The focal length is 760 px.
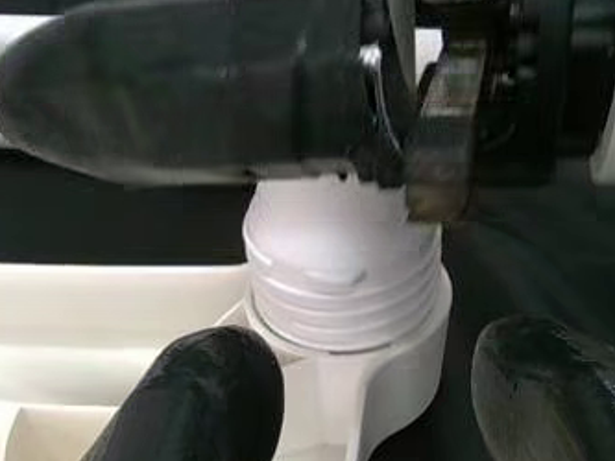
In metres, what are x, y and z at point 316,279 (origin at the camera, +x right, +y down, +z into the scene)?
(0.002, 0.011, 0.171)

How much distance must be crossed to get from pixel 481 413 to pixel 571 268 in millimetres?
166

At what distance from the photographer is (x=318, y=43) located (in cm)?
10.1

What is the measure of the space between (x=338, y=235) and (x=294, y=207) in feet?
0.038

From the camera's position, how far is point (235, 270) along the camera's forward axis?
0.660ft

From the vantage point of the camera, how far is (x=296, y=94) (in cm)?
10.0

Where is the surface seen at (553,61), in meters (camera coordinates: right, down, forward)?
(0.035, -0.024, 0.109)

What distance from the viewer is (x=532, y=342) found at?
0.083 m

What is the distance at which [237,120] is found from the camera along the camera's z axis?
0.345ft

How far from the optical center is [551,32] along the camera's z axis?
0.107m

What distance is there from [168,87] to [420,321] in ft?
0.322

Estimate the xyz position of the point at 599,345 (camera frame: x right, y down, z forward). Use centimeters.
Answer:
(3.1, 1.2, 7.8)

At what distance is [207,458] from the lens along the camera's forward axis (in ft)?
0.215

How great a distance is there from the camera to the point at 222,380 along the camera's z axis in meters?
0.077

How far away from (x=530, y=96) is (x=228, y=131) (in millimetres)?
45

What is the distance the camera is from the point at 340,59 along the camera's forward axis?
100 millimetres
